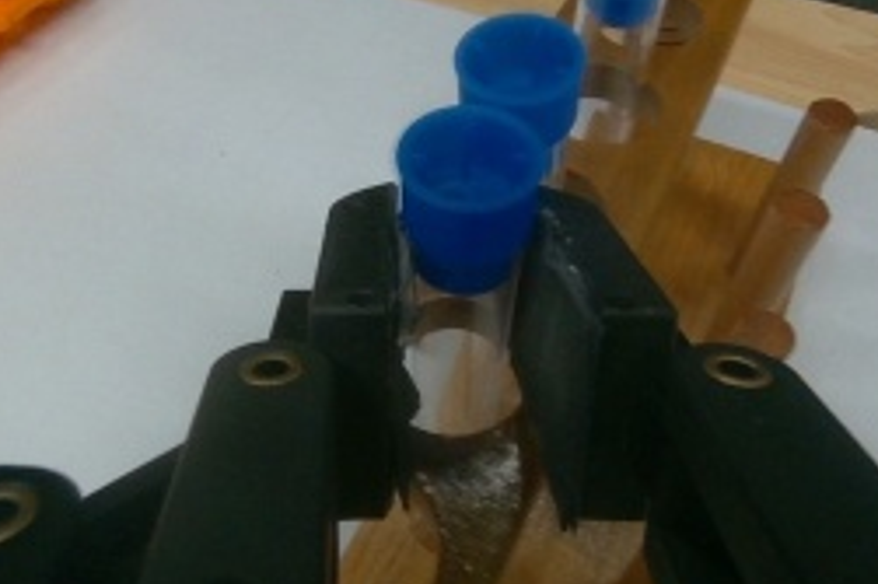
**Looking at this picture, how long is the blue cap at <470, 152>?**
0.02m.

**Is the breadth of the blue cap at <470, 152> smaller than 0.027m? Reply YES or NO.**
YES.

